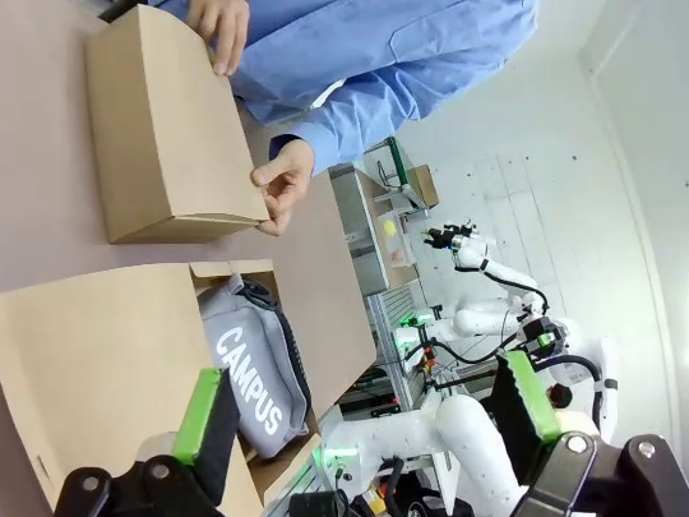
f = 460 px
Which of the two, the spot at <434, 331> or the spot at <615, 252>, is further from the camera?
The spot at <615, 252>.
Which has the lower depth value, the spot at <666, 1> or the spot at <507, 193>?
The spot at <666, 1>.
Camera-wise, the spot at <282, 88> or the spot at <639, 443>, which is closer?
The spot at <639, 443>.
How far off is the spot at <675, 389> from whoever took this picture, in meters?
Approximately 2.93 m.
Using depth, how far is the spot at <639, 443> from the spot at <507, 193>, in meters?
Approximately 3.46 m.
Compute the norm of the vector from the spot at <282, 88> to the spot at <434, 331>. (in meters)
Approximately 1.63 m.
